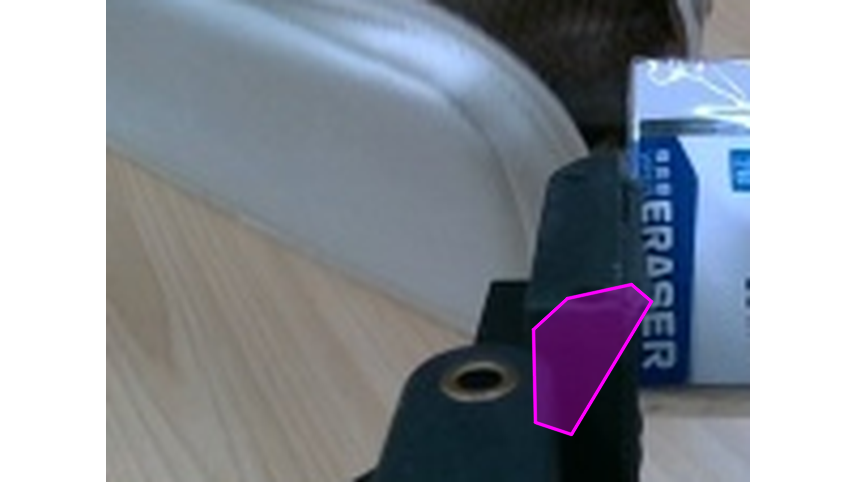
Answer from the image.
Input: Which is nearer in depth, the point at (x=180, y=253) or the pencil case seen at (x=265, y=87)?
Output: pencil case seen at (x=265, y=87)
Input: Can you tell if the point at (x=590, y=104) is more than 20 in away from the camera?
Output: No.
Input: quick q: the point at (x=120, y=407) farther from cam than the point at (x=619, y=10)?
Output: Yes.
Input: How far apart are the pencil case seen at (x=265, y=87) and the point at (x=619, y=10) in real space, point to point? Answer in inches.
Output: 3.2
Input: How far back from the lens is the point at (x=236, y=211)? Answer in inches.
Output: 11.5
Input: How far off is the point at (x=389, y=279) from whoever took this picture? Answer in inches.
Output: 10.1
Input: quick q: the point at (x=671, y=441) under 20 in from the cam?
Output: Yes.
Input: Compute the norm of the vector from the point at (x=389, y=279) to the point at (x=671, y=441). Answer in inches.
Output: 3.4
